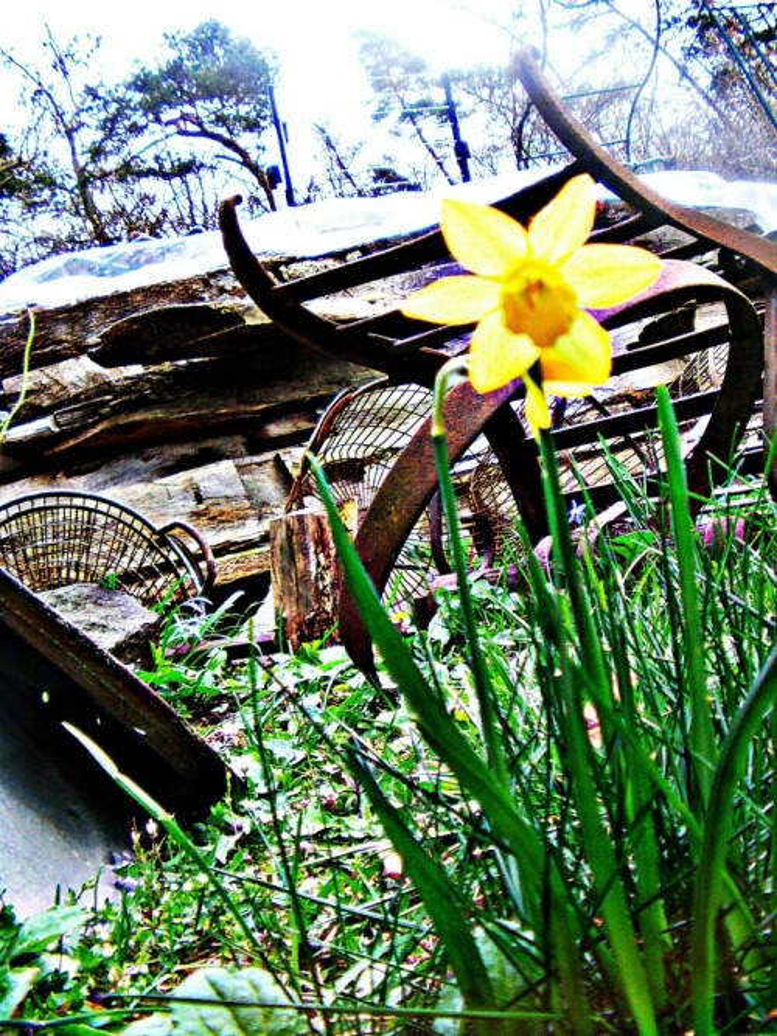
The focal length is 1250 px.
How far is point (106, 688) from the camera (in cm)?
104.0
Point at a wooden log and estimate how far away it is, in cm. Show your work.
Location: (306, 573)
Edge pixels: (296, 650), (310, 507)
Size in the image = √((310 - 296)² + (650 - 507)²) = 144 px
Real size ≈ 21.6 cm
Depth = focal length · real size / size in the image = 1250 · 21.6 / 144 = 187.5 cm
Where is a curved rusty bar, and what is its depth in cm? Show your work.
Location: (423, 488)
Edge pixels: (339, 618), (513, 382)
Size in the image = √((513 - 339)² + (618 - 382)²) = 293 px
Real size ≈ 27.4 cm
Depth = focal length · real size / size in the image = 1250 · 27.4 / 293 = 116.9 cm
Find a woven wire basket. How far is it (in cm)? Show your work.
Location: (369, 462)
Edge pixels: (351, 390), (426, 591)
Size in the image = √((426 - 351)² + (591 - 390)²) = 215 px
Real size ≈ 34.0 cm
Depth = focal length · real size / size in the image = 1250 · 34.0 / 215 = 197.7 cm
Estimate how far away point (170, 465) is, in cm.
288.2
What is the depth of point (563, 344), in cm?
63.6
